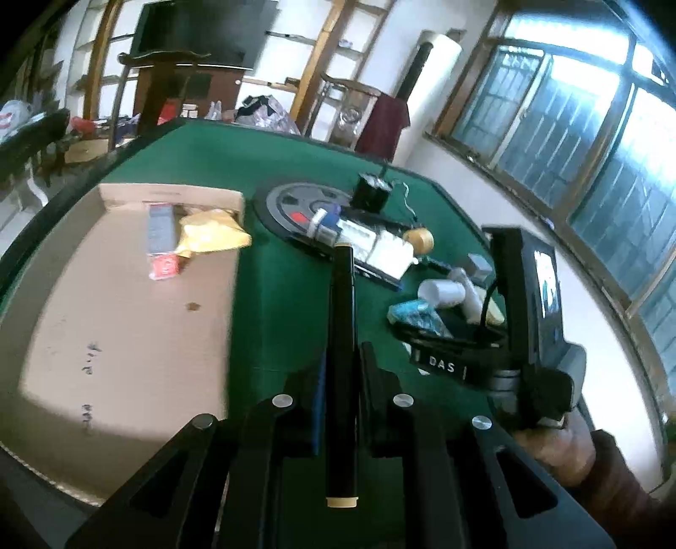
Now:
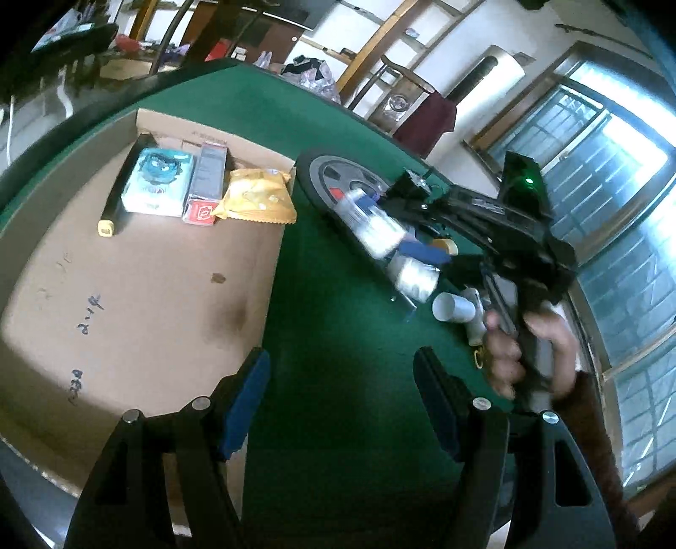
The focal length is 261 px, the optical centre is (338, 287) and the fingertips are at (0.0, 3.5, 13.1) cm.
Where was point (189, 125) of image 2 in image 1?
[147, 187]
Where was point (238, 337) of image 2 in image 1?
[211, 352]
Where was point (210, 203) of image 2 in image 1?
[168, 256]
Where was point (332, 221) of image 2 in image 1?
[293, 242]
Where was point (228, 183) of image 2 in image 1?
[181, 231]
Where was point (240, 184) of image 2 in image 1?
[192, 228]
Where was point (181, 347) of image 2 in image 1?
[167, 369]
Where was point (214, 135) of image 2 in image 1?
[169, 190]
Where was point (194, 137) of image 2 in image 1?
[152, 197]
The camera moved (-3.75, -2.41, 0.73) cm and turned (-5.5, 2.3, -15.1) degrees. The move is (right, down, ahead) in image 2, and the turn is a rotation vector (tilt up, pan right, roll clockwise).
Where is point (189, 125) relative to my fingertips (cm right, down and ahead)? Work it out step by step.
In image 1: (147, 187)
Lens distortion: too large to triangulate
Depth by eye ≈ 19.1 cm
Right of the camera ≈ -14.9 cm
Down from the camera ≈ -16.2 cm
Offset = (right, down, depth) - fingertips = (-14.9, -16.2, 19.1) - (0.0, 3.5, 13.1) = (-14.9, -19.7, 6.0) cm
Between the fingers? no
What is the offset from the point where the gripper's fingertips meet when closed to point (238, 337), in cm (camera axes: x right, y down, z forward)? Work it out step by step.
In image 1: (211, 352)
Lens distortion: too large to triangulate
Depth by eye ≈ 15.8 cm
Right of the camera ≈ -6.5 cm
Down from the camera ≈ 3.2 cm
Offset = (right, down, depth) - fingertips = (-6.5, 3.2, 15.8) - (0.0, 3.5, 13.1) = (-6.5, -0.3, 2.7) cm
Between the fingers? no
